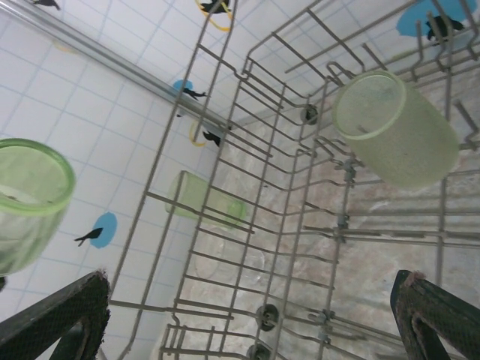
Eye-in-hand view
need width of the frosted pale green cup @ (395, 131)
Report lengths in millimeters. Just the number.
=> 67
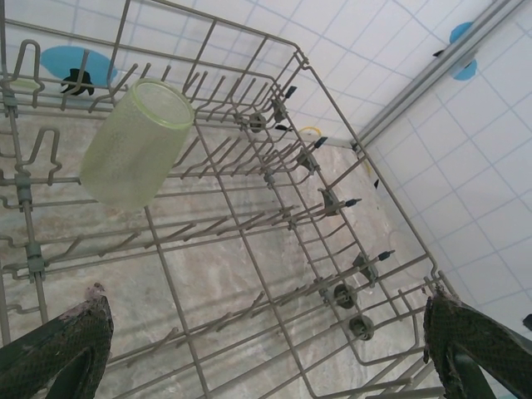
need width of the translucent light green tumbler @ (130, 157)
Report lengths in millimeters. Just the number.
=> 68
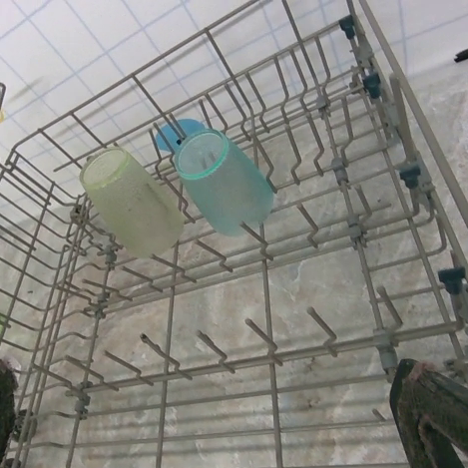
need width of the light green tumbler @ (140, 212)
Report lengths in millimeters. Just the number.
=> 70
